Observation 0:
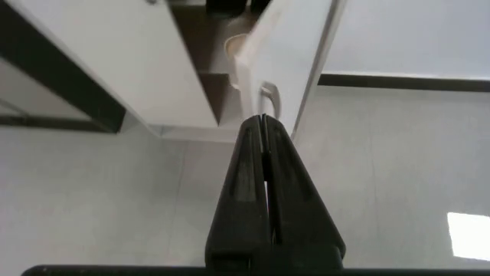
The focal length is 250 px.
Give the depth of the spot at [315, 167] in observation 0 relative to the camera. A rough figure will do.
92 cm
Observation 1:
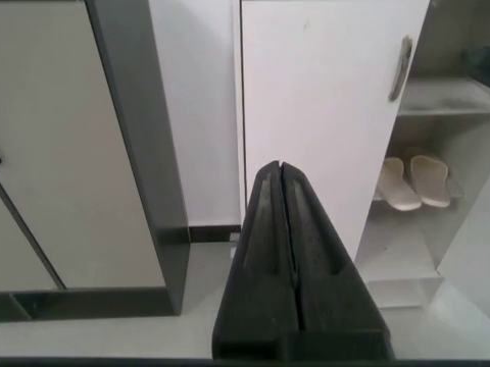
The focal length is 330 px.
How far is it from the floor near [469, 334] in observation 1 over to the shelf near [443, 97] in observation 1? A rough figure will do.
62 cm
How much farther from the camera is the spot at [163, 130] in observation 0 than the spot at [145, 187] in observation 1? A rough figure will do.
39 cm
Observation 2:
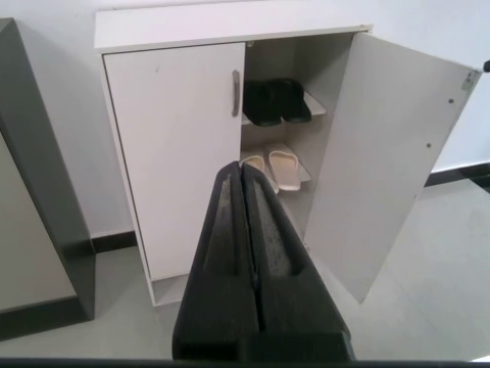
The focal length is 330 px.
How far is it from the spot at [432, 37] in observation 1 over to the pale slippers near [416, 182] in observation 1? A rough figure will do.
31 cm
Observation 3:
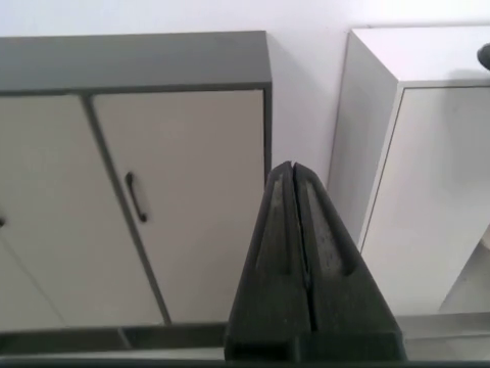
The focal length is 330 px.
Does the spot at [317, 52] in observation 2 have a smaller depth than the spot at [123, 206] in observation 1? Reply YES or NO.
NO
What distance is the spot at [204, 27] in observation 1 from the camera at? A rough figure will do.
71 cm
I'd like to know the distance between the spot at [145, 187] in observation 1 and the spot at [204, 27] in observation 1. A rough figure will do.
36 cm
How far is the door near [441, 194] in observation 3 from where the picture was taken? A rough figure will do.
58 cm
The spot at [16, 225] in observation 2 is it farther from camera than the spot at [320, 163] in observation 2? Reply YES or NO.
NO
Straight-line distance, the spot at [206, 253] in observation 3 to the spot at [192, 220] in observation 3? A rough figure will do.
10 cm
